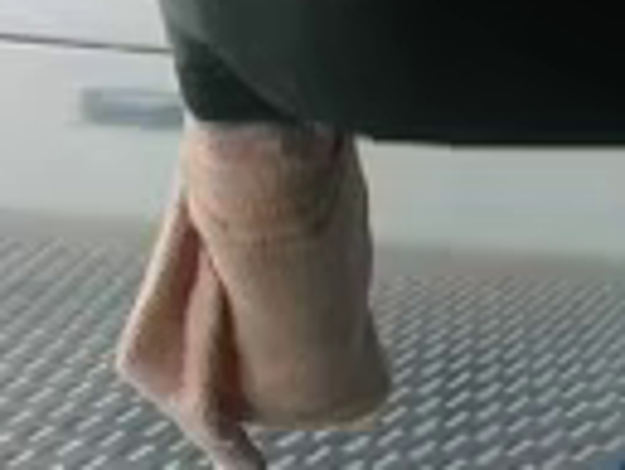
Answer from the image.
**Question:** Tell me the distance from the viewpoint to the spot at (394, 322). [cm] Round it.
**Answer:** approx. 57 centimetres

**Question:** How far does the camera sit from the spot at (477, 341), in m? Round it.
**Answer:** approx. 0.55 metres

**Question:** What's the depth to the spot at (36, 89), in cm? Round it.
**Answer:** approx. 114 centimetres

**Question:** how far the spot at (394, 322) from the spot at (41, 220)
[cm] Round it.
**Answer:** approx. 20 centimetres

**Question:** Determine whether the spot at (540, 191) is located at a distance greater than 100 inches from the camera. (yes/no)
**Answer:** no

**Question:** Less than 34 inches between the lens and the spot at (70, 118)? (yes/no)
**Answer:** no

